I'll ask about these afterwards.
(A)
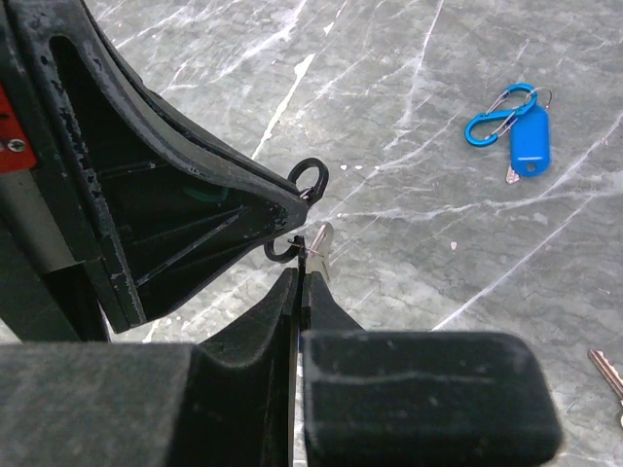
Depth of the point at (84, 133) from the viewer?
8 cm or so.
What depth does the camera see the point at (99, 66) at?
Around 7 cm.
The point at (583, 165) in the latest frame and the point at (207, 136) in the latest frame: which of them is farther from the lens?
The point at (583, 165) in the latest frame is deeper.
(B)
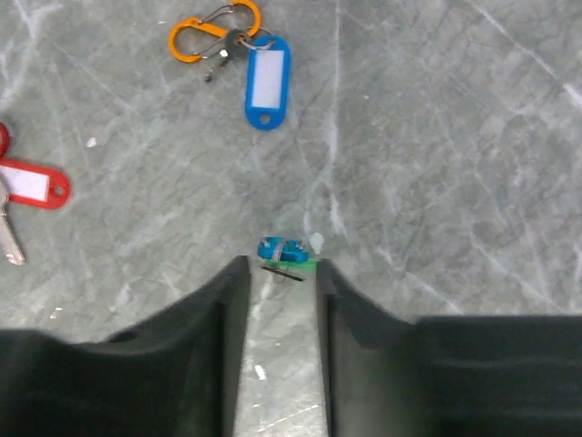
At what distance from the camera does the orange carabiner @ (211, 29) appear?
I'd say 20 cm.
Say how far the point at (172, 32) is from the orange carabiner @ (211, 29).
I get 2 cm.
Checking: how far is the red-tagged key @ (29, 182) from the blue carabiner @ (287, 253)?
I get 15 cm.
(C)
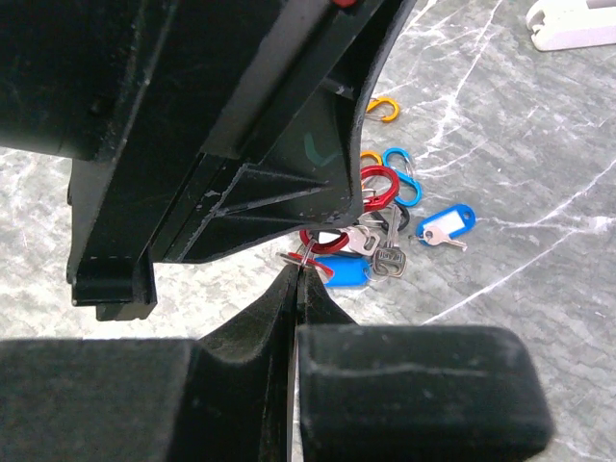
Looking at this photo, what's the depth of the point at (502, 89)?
I'd say 33 cm.
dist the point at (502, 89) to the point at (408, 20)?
About 11 cm apart.
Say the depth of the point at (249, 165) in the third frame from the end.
I'd estimate 14 cm.
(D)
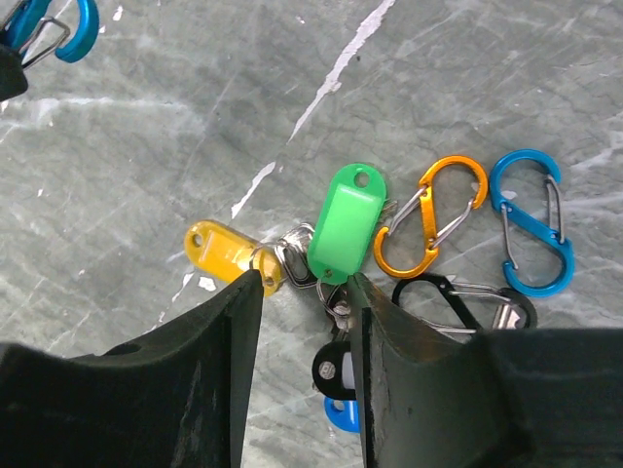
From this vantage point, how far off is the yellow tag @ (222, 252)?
Looks like 17 cm.
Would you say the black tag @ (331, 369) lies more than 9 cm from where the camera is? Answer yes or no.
yes
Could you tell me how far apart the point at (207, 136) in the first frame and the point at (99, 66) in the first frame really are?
approx 6 cm
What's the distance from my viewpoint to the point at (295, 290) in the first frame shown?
12 cm.
